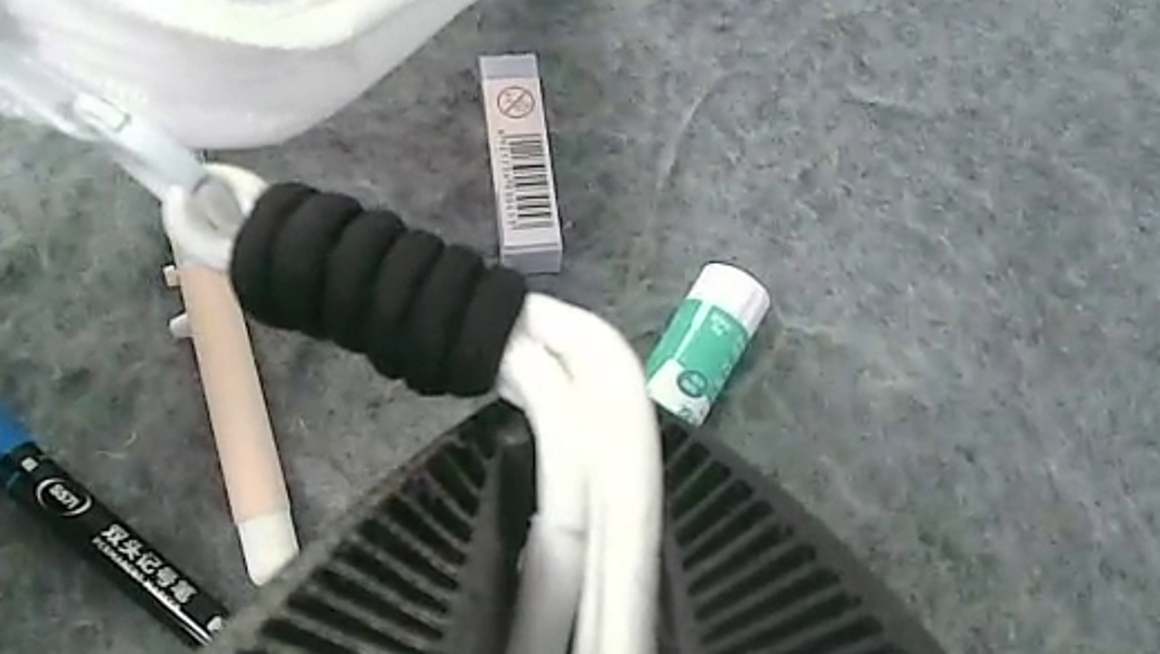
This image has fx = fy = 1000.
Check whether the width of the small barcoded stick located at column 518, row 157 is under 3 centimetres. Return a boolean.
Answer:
true
